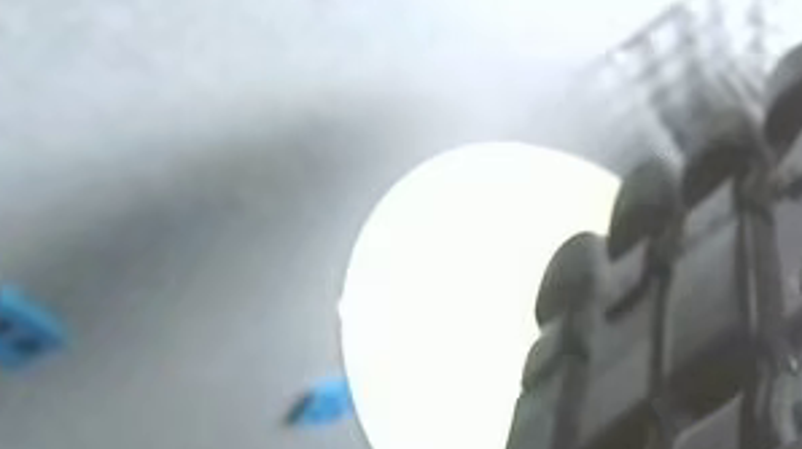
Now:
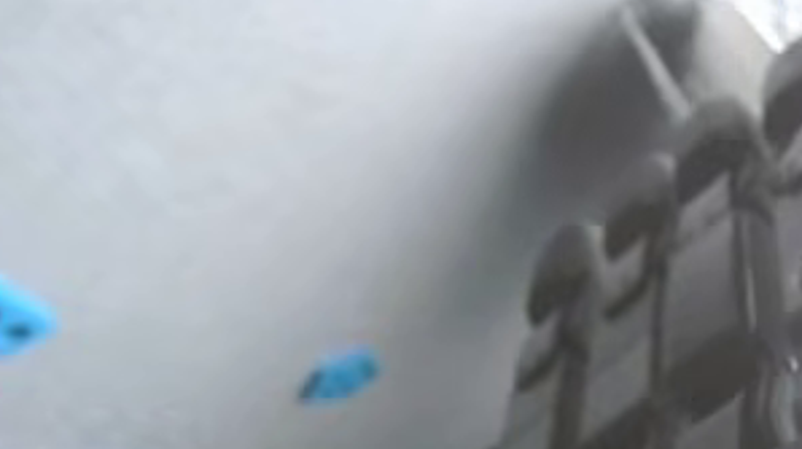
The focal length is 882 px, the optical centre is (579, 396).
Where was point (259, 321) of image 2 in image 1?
[256, 342]
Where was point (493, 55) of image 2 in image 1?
[493, 92]
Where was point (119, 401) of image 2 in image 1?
[116, 419]
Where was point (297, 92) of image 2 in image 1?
[310, 122]
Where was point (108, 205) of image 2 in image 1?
[125, 224]
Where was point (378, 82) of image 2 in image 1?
[385, 114]
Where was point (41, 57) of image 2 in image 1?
[77, 81]
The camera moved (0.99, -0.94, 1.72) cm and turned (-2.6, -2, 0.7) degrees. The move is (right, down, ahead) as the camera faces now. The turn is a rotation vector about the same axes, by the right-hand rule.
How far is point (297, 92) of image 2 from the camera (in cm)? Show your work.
Same point in image 1: (310, 122)
Lens distortion: small
Without the rotation = (310, 122) rotated by (2.6, 2, -0.7) degrees = (336, 84)
Parallax in x = 336 - 297 = 39 px
Pixels from centre = 336 - 579 = -243 px
Depth = (focal length × move right - pixels from centre × move ahead) / parallax = (882 × 0.99 - (-243) × 1.72) / 39 = (873.18 - (-417.96)) / 39 = 1291.14 / 39 = 33.1 cm
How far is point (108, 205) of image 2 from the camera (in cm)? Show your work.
Same point in image 1: (125, 224)
Lens distortion: small
Without the rotation = (125, 224) rotated by (2.6, 2, -0.7) degrees = (157, 191)
Parallax in x = 157 - 108 = 49 px
Pixels from centre = 157 - 579 = -422 px
Depth = (focal length × move right - pixels from centre × move ahead) / parallax = (882 × 0.99 - (-422) × 1.72) / 49 = (873.18 - (-725.84)) / 49 = 1599.02 / 49 = 32.6 cm
